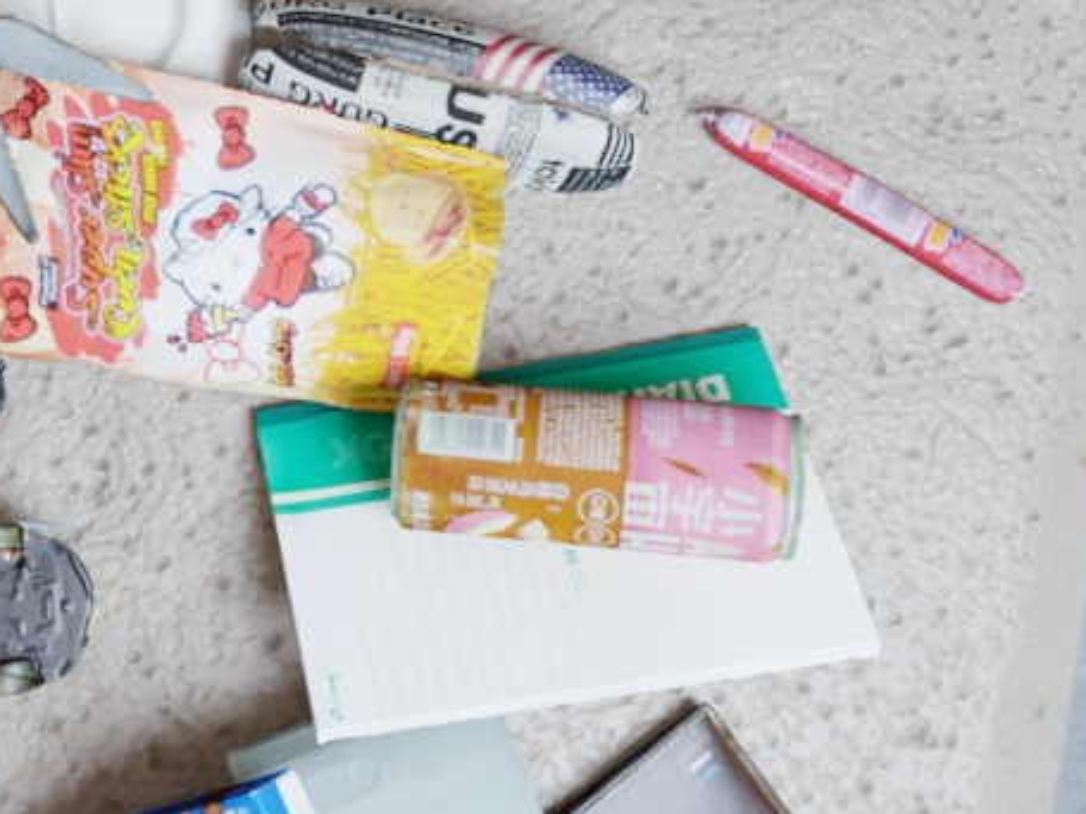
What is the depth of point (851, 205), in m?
0.878
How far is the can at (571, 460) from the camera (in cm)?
80.7
